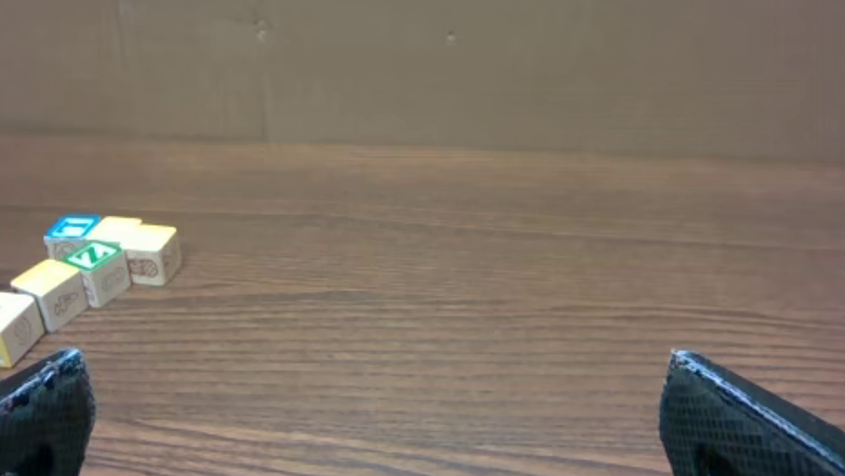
gap between jaw tips and the pale lettered cube at pixel (0,326)? Round it.

about 0.32 m

